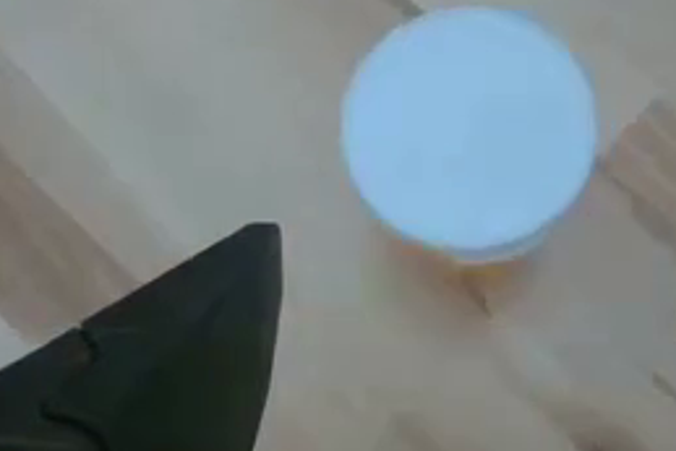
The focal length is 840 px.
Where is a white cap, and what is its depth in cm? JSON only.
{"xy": [468, 131], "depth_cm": 14.9}
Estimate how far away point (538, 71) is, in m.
0.150
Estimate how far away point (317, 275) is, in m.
0.209
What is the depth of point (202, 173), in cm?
22.0
